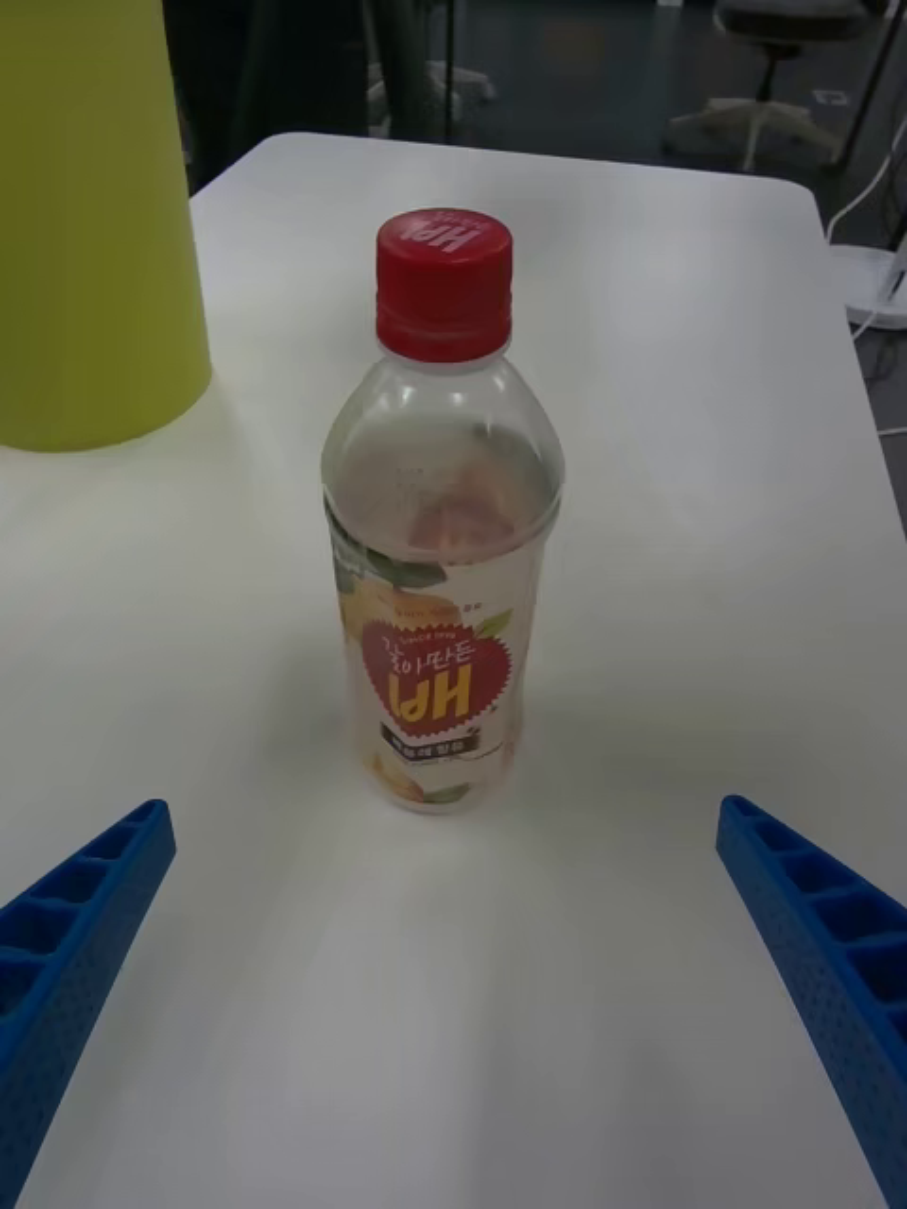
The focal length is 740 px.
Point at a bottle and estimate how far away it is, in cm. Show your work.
Position in the image: (443, 493)
Edges: (327, 510), (556, 510)
Size in the image = 556 - 327 = 229 px
True size ~ 6.1 cm
Depth = focal length * true size / size in the image = 740 * 6.1 / 229 = 19.7 cm
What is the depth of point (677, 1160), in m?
0.22
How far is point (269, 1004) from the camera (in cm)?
24.7
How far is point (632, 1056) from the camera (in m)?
0.24
